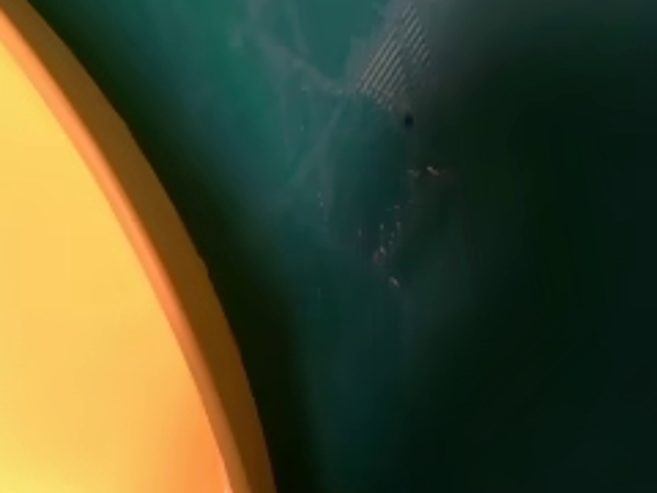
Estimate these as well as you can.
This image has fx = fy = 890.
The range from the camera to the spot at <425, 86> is 8 centimeters.
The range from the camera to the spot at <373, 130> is 9 centimeters.
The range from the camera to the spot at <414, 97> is 9 centimeters.
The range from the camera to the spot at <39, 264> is 10 centimeters.
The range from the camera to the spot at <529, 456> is 9 centimeters.
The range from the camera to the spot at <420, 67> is 8 centimeters.
